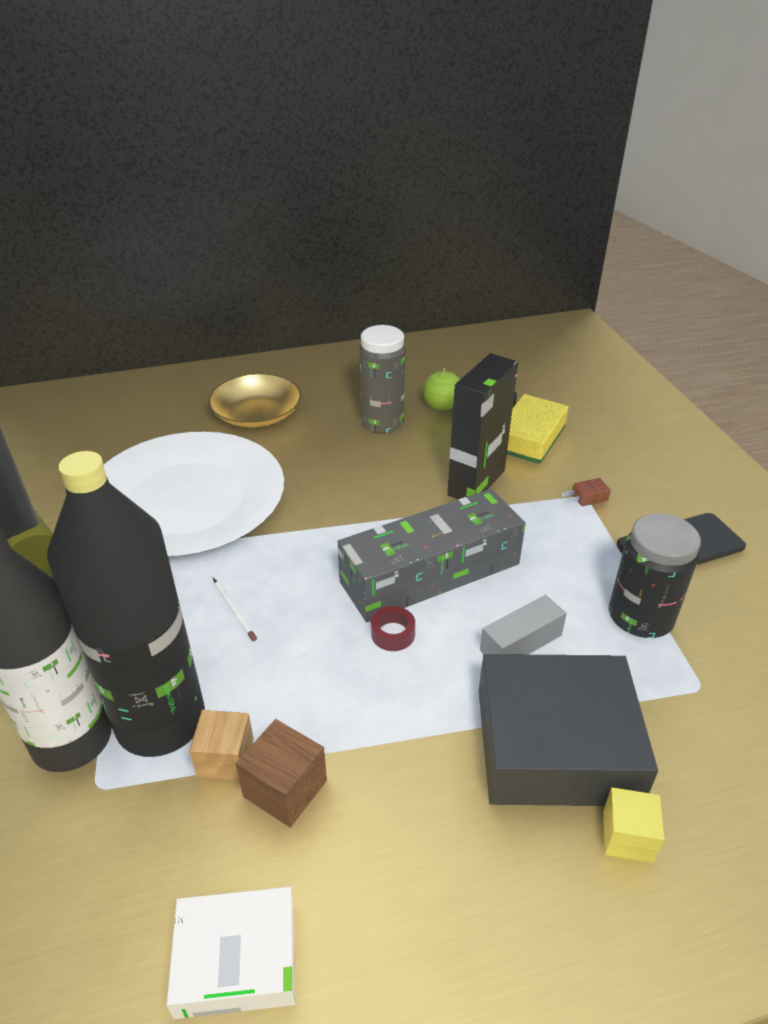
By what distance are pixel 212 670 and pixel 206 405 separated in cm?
52.0

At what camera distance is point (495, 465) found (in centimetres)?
103.2

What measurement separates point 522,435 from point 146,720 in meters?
0.626

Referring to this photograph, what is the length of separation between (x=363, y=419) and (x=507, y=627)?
0.446 meters

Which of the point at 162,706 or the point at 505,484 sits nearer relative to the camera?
the point at 162,706

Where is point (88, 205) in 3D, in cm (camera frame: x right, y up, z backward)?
(-42.2, 43.8, -111.4)

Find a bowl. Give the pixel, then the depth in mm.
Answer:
(255, 399), 1208 mm

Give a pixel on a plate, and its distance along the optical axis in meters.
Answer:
(199,486), 1.042 meters

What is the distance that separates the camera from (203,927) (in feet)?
1.933

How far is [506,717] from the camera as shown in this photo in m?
0.697

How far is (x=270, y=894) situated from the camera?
608 millimetres

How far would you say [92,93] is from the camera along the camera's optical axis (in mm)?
1030

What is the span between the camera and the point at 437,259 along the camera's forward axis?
1312 millimetres

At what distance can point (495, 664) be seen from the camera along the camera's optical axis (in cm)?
74.2

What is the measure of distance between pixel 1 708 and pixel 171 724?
0.196m

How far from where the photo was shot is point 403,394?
1.118m

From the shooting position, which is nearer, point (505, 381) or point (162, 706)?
point (162, 706)

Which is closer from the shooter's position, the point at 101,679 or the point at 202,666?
the point at 101,679

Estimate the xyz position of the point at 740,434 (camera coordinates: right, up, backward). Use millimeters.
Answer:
(1238, 269, -2709)
